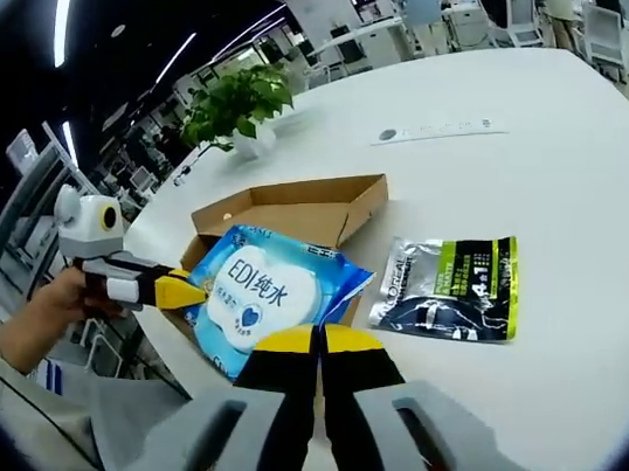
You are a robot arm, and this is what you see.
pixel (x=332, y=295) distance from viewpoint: 14 centimetres
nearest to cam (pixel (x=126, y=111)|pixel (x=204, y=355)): Pixel (x=204, y=355)
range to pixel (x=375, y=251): 32 centimetres
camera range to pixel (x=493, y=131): 32 centimetres
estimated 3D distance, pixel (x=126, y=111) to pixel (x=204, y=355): 700 centimetres
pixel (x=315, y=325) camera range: 12 centimetres
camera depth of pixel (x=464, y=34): 157 centimetres
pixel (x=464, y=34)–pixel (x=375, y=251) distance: 291 centimetres
